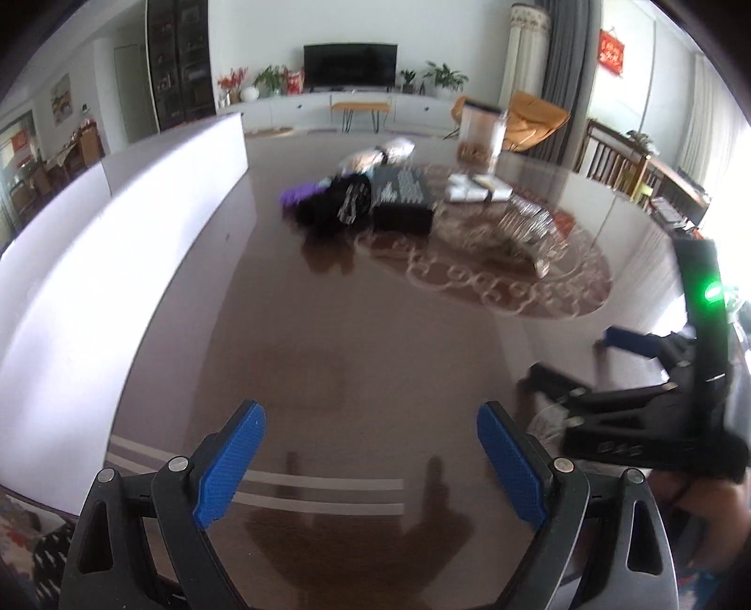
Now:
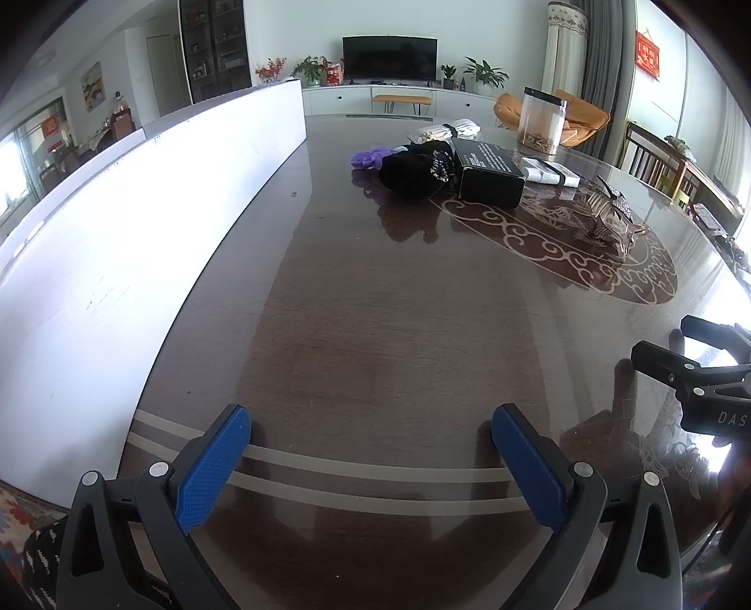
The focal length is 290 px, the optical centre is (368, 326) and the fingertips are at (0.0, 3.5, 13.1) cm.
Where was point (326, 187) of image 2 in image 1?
[265, 220]
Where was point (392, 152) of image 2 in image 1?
[313, 190]
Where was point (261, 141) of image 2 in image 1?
[200, 186]
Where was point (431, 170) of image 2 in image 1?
[339, 211]
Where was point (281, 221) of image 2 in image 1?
[217, 264]
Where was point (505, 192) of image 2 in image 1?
[414, 222]
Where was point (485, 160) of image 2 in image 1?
[398, 191]
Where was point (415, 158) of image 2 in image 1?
[325, 200]
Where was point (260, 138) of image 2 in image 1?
[199, 184]
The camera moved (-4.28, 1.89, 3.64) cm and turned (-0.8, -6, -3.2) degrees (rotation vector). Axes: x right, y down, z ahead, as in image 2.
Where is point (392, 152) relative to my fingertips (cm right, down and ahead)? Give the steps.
In image 1: (313, 190)
Lens distortion: too large to triangulate
Depth ≈ 25.7 cm
Right of the camera ≈ 2.5 cm
Down from the camera ≈ -17.7 cm
Offset = (right, down, depth) - fingertips = (2.5, -17.7, 25.7) - (0.0, 3.5, 13.1) = (2.5, -21.2, 12.6) cm
Between the fingers? no
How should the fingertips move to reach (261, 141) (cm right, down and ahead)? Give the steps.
In image 1: (200, 186)
Lens distortion: too large to triangulate
Depth ≈ 23.4 cm
Right of the camera ≈ -10.8 cm
Down from the camera ≈ -18.6 cm
Offset = (right, down, depth) - fingertips = (-10.8, -18.6, 23.4) - (0.0, 3.5, 13.1) = (-10.8, -22.1, 10.3) cm
Between the fingers? no
